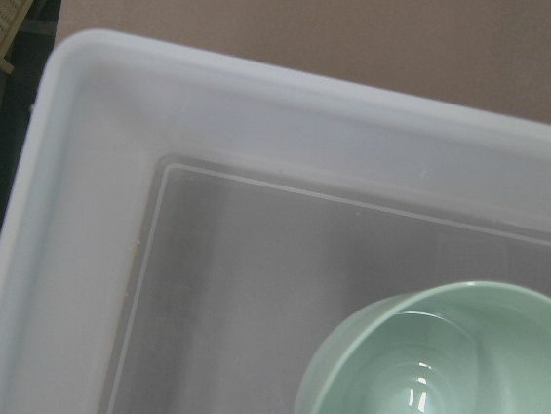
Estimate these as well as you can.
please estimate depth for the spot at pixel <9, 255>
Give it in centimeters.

11.9

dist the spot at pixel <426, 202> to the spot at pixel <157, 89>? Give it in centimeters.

14.6

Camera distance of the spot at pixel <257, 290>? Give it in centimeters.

22.4

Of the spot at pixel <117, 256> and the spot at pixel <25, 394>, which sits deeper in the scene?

spot at pixel <117, 256>

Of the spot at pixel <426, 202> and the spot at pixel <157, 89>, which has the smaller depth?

spot at pixel <157, 89>

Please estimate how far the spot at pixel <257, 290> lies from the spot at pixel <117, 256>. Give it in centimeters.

6.9

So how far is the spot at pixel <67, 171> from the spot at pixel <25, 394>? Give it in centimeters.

7.3

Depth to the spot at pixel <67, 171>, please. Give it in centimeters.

14.1

